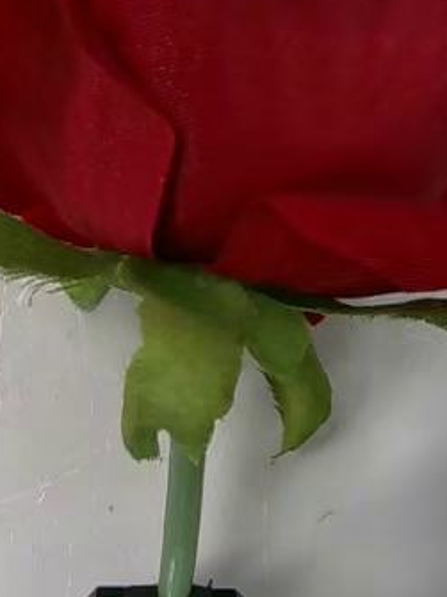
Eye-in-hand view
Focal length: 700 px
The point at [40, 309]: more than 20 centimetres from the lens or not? Nope.
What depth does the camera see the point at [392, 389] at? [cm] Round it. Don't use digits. Thirteen centimetres.
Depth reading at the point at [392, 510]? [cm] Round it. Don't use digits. Thirteen centimetres.
